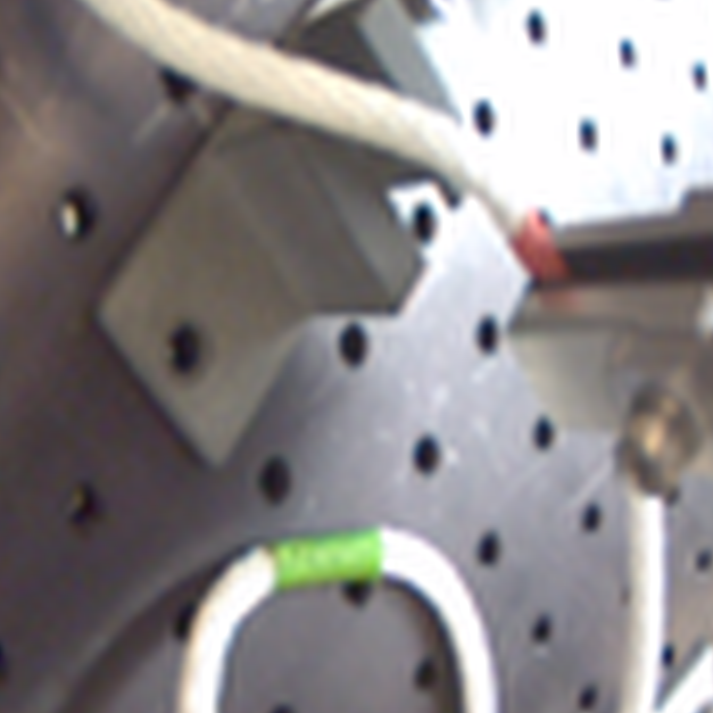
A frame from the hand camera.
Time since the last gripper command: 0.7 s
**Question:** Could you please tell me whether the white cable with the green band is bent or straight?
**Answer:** The white cable with the green band is bent into an arch.

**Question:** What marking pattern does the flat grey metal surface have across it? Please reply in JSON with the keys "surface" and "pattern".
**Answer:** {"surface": "flat grey metal", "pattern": "regularly spaced dark round holes"}

**Question:** Estimate the camera's range to the point at x=526, y=551. Reply in plain English.
**Answer:** Relative to the camera, the point at x=526, y=551 sits at a depth of 18.8 centimeters.

**Question:** Compute the norm of the vector from the point at x=385, y=642 to the point at x=526, y=650. Reply in plain English.
**Answer:** The point at x=526, y=650 lies at a distance from the point at x=385, y=642 of about 4.1 centimeters.

**Question:** i need the depth for the point at x=526, y=650
Reply in plain English.
**Answer:** The estimated depth of the point at x=526, y=650 from the camera is 19.0 centimeters.

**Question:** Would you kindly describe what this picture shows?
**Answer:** A slightly blurry close-up shows a grey metal surface dotted with holes, with angled metal pieces and pale cables on and above it.

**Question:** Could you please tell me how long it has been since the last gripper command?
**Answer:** 0.7 s

